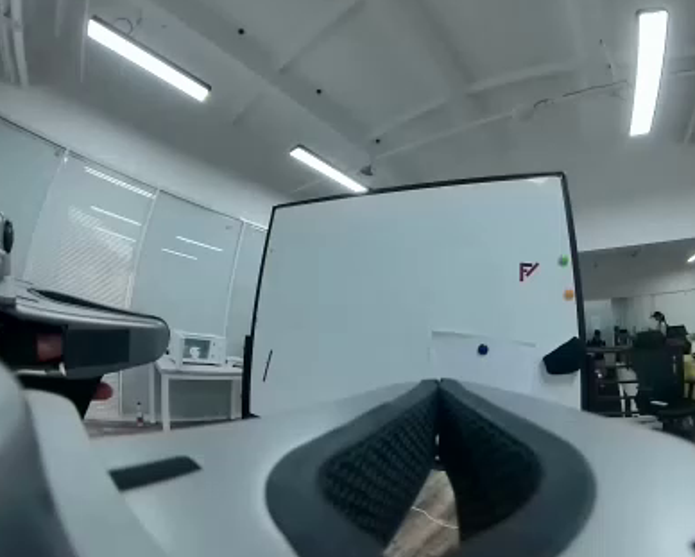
- Which is farther out, point column 475, row 219 or point column 611, row 214? Return JSON.
- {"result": "point column 611, row 214"}
- How far from the camera would you say the paper located at column 488, row 360 is (m)? Return JSON.
- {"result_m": 0.70}
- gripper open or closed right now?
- Closed, fingertips together
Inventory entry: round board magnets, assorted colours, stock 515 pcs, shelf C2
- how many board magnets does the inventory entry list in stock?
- The entry lists 515 pcs of board magnets in stock.
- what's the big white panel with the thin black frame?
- It's a whiteboard.
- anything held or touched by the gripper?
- No, it isn't holding anything; its fingertips only meet each other.
